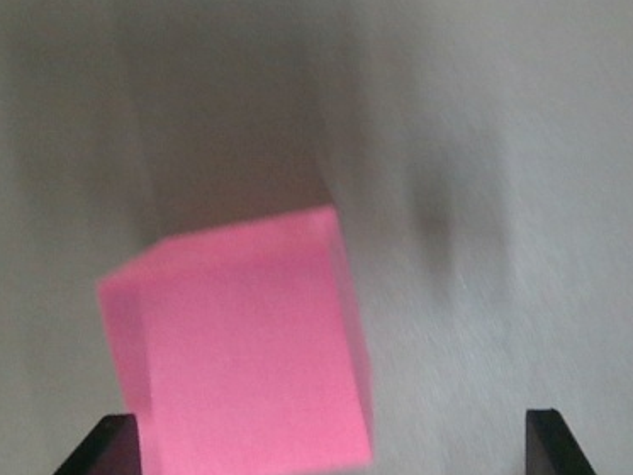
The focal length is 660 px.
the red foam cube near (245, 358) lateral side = Left
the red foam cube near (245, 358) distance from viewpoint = 165 millimeters
